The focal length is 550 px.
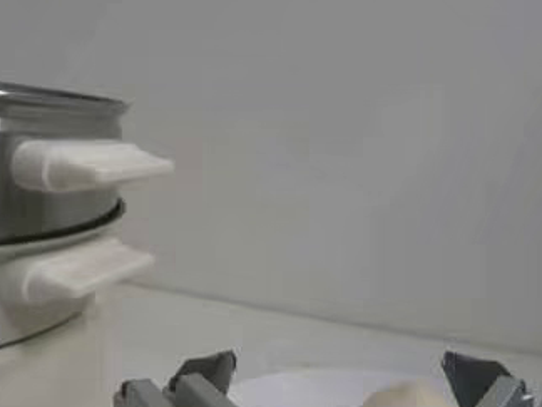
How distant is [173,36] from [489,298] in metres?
0.457

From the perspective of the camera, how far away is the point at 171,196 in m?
0.652

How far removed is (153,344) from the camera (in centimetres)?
52.3

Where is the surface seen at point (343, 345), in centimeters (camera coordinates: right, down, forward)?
(7.6, 14.7, 55.7)

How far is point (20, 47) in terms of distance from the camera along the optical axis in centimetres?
66.4

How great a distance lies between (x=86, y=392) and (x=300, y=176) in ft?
1.087

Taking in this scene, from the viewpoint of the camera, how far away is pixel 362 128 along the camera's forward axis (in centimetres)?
59.4

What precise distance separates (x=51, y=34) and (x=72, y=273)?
0.456m

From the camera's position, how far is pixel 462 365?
19.8cm

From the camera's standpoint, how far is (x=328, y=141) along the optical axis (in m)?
0.604

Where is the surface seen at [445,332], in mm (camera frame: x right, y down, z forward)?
(200, 147, 603)

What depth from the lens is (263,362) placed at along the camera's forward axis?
1.652 ft

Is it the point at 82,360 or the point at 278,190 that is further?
the point at 278,190

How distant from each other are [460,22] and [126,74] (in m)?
0.370

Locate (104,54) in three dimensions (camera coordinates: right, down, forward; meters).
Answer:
(-0.186, -0.167, 0.645)

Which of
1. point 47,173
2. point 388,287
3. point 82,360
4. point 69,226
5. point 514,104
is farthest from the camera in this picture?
point 388,287

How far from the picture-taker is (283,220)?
2.058 ft

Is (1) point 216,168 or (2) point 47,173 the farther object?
(1) point 216,168

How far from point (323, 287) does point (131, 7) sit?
0.379 metres

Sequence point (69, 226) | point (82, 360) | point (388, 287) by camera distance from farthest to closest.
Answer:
point (388, 287) > point (82, 360) > point (69, 226)

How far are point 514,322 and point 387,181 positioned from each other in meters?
0.214

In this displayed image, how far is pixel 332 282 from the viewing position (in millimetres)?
625

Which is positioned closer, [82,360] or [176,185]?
[82,360]
